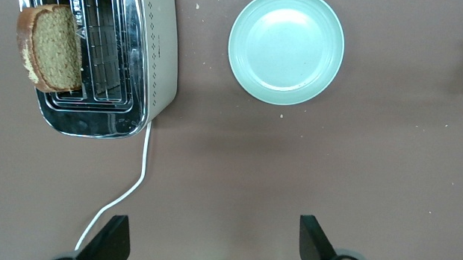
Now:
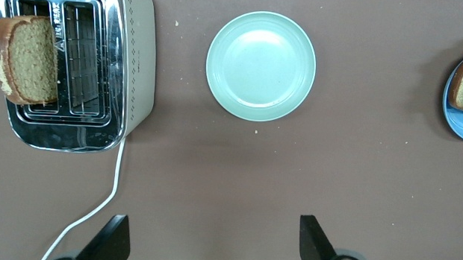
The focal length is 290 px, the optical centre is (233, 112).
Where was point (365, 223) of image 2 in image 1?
[399, 211]
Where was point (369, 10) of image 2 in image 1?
out of view
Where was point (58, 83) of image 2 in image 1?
[82, 70]
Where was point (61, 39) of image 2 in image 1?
[82, 27]
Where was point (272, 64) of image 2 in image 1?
[297, 45]
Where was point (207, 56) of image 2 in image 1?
[229, 38]
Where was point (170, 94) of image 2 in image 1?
[193, 80]
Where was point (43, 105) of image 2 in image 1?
[70, 92]
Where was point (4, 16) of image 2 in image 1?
[28, 5]
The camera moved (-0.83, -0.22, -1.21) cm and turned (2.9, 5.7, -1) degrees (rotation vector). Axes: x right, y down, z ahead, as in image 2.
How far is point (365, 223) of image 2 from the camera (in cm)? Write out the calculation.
In image 1: (399, 211)
Lens distortion: small
Without the rotation = (399, 211) rotated by (-2.9, -5.7, 1) degrees = (363, 225)
Disparity in x = 363 - 365 = -2 px, too small to triangulate
Depth ≈ 63.3 cm
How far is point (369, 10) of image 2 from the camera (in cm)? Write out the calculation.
In image 1: out of view, so can't triangulate
Depth ≈ 52.7 cm
